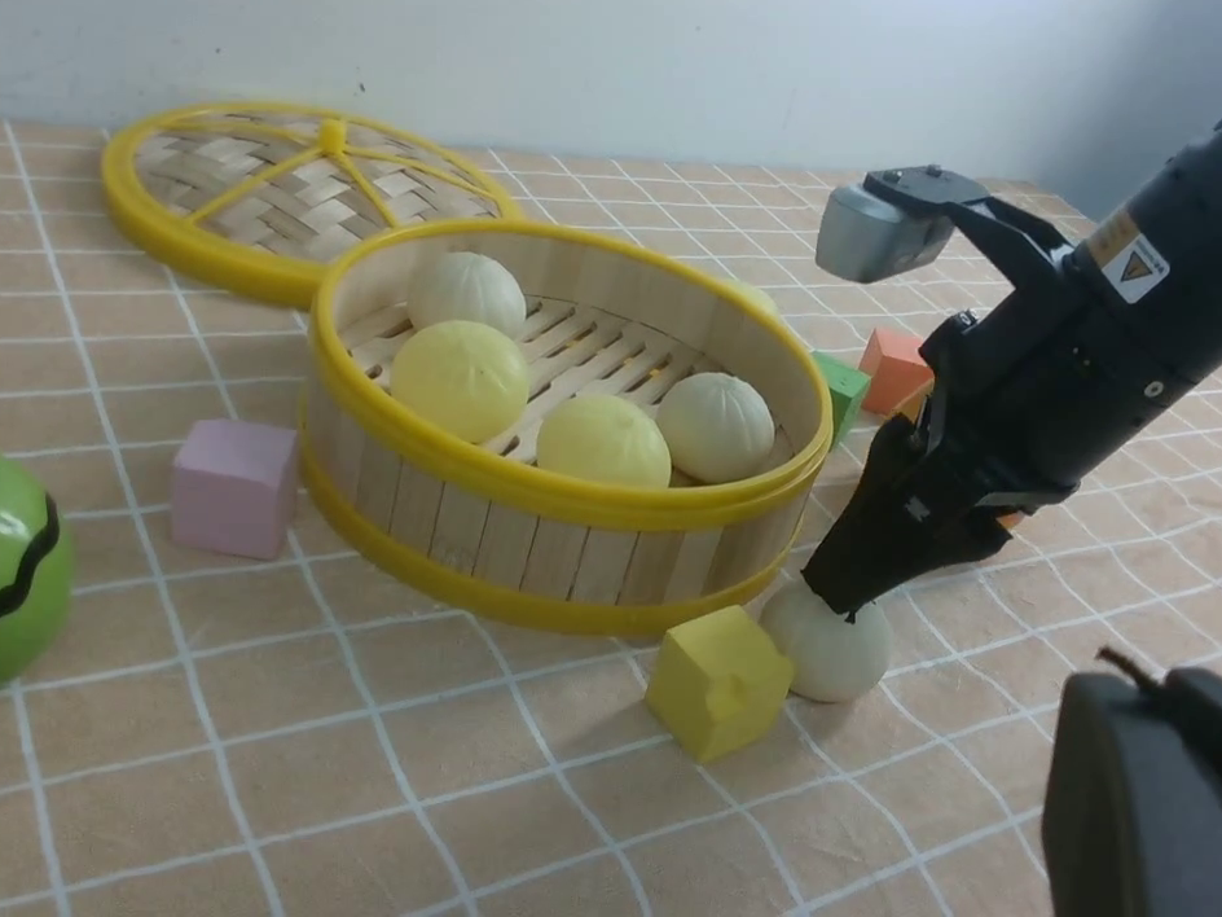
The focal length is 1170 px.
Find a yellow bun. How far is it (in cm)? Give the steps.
Pixel: (457, 364)
Edge pixels: (404, 345), (523, 408)
Span in the image = √((523 − 404)² + (408 − 345)²) = 135 px
Actual span ≈ 5.3 cm
Distance = focal length × actual span ÷ span in the image = 1170 × 5.3 ÷ 135 = 45.9 cm
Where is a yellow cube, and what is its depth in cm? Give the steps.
Pixel: (721, 675)
Edge pixels: (672, 628), (761, 734)
Span in the image = √((761 − 672)² + (734 − 628)²) = 138 px
Actual span ≈ 5.0 cm
Distance = focal length × actual span ÷ span in the image = 1170 × 5.0 ÷ 138 = 42.4 cm
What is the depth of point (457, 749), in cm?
37.6
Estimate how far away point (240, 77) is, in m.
0.698
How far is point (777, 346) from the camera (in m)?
0.560
